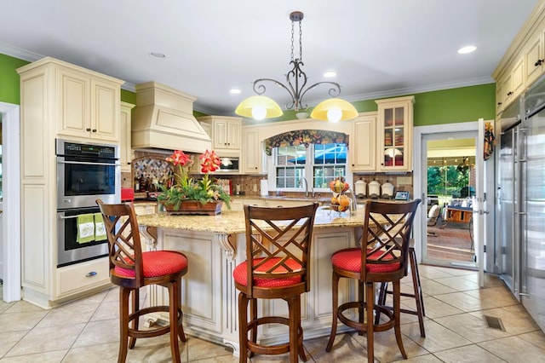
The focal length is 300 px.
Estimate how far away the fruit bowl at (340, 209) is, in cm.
257.4
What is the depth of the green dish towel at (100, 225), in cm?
328.9
